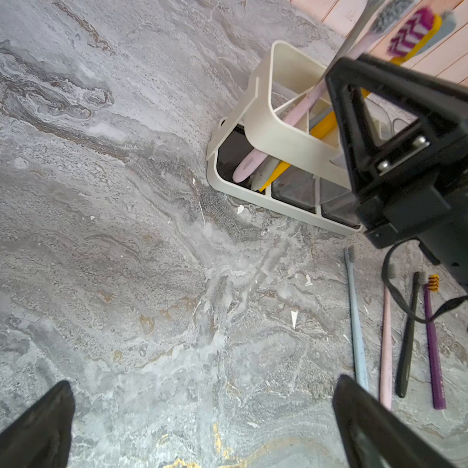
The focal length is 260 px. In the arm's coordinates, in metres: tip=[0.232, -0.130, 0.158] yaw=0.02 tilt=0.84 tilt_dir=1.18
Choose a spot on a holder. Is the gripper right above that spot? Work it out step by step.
Holder: pixel (281, 133)
Where the gripper would land: (133, 350)
Gap right in the image ≈ 0.085 m
Gap up in the image ≈ 0.153 m
Image right, in the arm's axes = (cos(yaw), sin(yaw)) = (cos(0.02), sin(0.02)) = (1.000, 0.020)
Image up, in the arm's axes = (-sin(yaw), cos(yaw)) = (-0.020, 1.000)
Move = gap right × image right + gap up × image up = 0.085 × (1.000, 0.020) + 0.153 × (-0.020, 1.000) = (0.082, 0.155) m
Goal = tip + move = (0.232, -0.130) + (0.082, 0.155) = (0.314, 0.025) m
Length of the move = √(0.082² + 0.155²) = 0.175 m
Lined up (within 0.02 m)? 0.175 ≥ 0.02, so no
